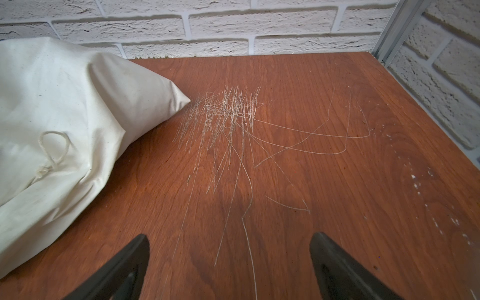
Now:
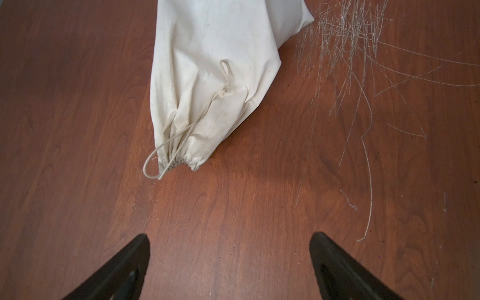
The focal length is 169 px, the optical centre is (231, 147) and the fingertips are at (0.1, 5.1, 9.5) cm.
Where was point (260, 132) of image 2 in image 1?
[118, 223]
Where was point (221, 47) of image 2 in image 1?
[59, 118]
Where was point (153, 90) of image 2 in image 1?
out of view
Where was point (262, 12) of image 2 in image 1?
[84, 80]
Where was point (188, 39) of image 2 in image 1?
[6, 108]
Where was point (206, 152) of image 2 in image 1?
out of view
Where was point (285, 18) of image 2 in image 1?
[141, 93]
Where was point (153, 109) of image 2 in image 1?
out of view
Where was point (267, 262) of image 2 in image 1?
out of view
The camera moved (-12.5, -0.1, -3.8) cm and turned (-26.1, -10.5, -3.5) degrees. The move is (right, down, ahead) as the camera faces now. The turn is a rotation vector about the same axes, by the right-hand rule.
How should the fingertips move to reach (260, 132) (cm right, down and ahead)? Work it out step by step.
Match in image 1: (118, 223)
Lens distortion: small
Without the rotation = (118, 223) rotated by (26.1, 10.5, 3.5) degrees = (164, 133)
Parallax in x = 164 − 260 = -96 px
Pixels from centre = 164 − 231 = -67 px
Depth = (focal length × move right − pixels from centre × move ahead) ÷ parallax = (169 × (-12.5) − (-67) × (-3.8)) ÷ (-96) = (-2112.5 − 254.6) ÷ (-96) = -2367.1 ÷ (-96) = 24.7 cm
Right of the camera = (x − centre x) × depth ÷ focal length = (260 − 231) × 24.7 ÷ 169 = 4.2 cm
Down from the camera = (y − centre y) × depth ÷ focal length = (132 − 147) × 24.7 ÷ 169 = -2.2 cm
From the fingertips = (right, down, depth) − fingertips = (4.2, -2.2, 24.7) − (0.1, 5.1, 9.5) = (4.1, -7.3, 15.2) cm
Would closing now pinch that exact spot? no
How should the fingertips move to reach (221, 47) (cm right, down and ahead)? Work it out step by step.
Match in image 1: (59, 118)
Lens distortion: small
Without the rotation = (59, 118) rotated by (26.1, 10.5, 3.5) degrees = (91, 27)
Parallax in x = 91 − 221 = -130 px
Pixels from centre = 91 − 231 = -140 px
Depth = (focal length × move right − pixels from centre × move ahead) ÷ parallax = (169 × (-12.5) − (-140) × (-3.8)) ÷ (-130) = (-2112.5 − 532) ÷ (-130) = -2644.5 ÷ (-130) = 20.3 cm
Right of the camera ≈ -1.2 cm
Down from the camera ≈ -11.2 cm
From the fingertips = (right, down, depth) − fingertips = (-1.2, -11.2, 20.3) − (0.1, 5.1, 9.5) = (-1.3, -16.3, 10.8) cm
Would closing now pinch that exact spot? no
